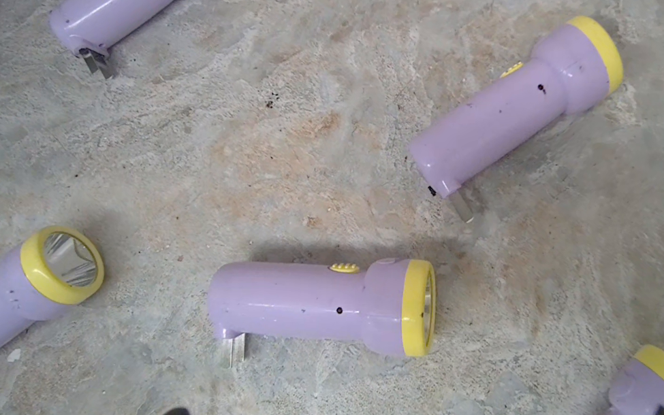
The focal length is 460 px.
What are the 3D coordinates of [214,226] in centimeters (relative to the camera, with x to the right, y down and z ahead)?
(-7.2, 1.0, 31.7)

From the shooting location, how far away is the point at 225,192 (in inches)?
12.59

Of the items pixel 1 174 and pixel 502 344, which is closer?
pixel 502 344

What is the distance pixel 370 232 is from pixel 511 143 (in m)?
0.098

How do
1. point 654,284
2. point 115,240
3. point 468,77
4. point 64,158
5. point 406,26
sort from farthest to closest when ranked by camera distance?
1. point 64,158
2. point 115,240
3. point 406,26
4. point 468,77
5. point 654,284

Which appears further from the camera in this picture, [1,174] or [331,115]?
[1,174]

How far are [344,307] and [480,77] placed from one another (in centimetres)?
16.0

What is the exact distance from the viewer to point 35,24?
401 millimetres

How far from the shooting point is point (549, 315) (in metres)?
0.242

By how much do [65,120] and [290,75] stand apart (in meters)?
0.171

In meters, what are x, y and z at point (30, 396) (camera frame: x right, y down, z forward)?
(-0.181, 0.107, 0.332)

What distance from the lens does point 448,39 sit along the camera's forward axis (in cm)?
29.3

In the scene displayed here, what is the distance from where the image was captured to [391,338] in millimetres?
228

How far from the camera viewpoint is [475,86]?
11.06 inches

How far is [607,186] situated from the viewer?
0.244m

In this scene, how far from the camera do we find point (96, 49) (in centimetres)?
35.8

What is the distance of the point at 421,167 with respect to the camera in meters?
0.251

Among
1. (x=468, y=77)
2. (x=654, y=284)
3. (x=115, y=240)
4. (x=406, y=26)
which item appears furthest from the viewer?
(x=115, y=240)

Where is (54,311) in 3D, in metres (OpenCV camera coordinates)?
(-0.157, 0.055, 0.308)

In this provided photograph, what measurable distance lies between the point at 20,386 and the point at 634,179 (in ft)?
1.296

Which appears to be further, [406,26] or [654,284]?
[406,26]

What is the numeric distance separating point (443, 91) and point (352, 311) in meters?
0.143

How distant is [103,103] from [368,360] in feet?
0.852
